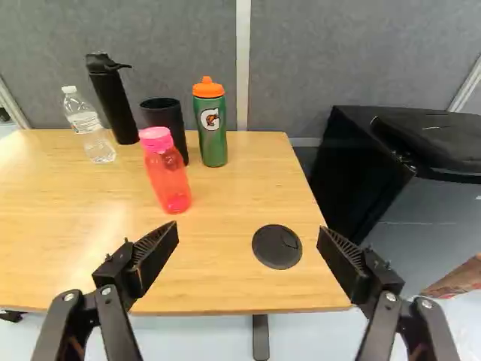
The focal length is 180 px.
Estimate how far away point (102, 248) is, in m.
0.330
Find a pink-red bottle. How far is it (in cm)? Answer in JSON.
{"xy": [167, 172], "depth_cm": 32.9}
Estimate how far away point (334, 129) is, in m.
0.680
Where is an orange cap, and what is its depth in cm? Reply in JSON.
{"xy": [208, 89], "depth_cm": 40.5}
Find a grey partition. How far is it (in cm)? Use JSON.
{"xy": [361, 53], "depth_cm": 59.4}
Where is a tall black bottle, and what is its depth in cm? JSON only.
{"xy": [113, 101], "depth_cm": 52.9}
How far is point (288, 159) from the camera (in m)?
0.581
